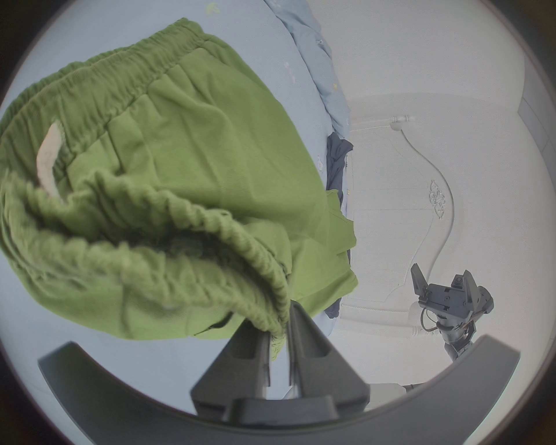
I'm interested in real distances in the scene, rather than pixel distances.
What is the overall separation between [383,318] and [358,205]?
25.02 inches

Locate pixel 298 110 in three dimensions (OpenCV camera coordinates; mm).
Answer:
(41, -224, 255)

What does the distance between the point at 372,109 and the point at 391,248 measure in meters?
1.250

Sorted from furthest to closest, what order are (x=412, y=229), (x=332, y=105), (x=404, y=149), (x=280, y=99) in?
(x=404, y=149) > (x=412, y=229) > (x=332, y=105) > (x=280, y=99)

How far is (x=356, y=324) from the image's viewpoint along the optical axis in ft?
2.093

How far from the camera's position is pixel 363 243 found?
29.55 inches

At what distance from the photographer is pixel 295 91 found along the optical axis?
24.8 cm

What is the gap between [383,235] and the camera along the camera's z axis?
2.317 ft

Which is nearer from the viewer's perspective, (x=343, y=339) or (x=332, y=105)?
(x=332, y=105)

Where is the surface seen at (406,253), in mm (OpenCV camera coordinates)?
(660, 156, 615)

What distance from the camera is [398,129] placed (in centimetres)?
79.0

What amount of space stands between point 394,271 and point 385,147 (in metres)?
0.794

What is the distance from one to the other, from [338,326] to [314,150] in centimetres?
83.5

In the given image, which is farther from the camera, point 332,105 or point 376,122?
point 376,122

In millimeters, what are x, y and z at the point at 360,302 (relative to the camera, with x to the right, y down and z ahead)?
(432, 413, 670)

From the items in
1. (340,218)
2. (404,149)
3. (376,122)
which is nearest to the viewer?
(340,218)

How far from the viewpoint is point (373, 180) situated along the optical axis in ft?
2.662

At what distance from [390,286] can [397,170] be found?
2.216ft

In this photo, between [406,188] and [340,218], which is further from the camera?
[406,188]

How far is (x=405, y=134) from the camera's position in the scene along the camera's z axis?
29.73 inches

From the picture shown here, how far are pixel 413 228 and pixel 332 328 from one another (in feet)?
2.147

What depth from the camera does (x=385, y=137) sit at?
83.5 cm

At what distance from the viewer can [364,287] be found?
684 millimetres
